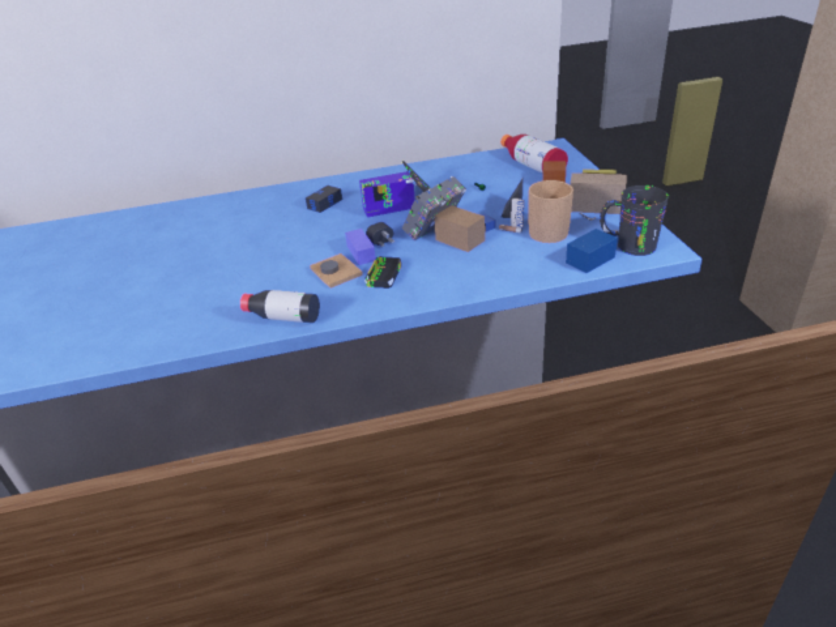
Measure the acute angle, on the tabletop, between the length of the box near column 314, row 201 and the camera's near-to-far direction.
39 deg.
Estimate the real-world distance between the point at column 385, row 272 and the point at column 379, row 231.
108 mm.
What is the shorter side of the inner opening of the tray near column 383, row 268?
41 mm.
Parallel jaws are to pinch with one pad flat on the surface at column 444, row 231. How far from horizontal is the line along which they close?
0 deg.
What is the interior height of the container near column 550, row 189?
86 mm.
